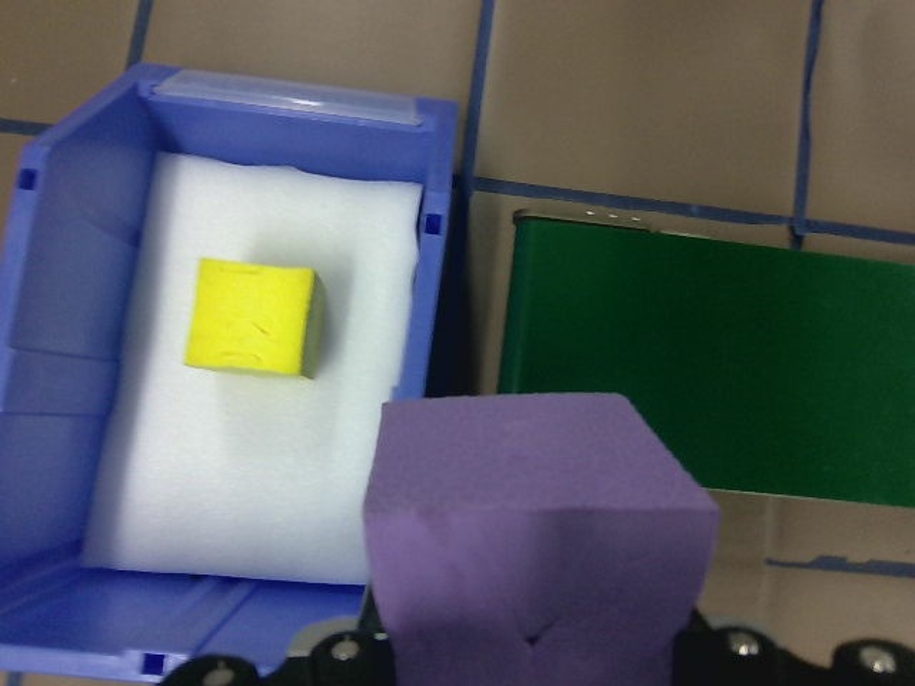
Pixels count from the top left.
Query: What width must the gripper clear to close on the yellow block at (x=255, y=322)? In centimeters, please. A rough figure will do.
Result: ~6 cm
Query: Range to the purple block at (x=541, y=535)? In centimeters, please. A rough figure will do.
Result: ~11 cm
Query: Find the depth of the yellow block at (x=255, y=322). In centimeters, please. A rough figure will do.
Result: ~34 cm
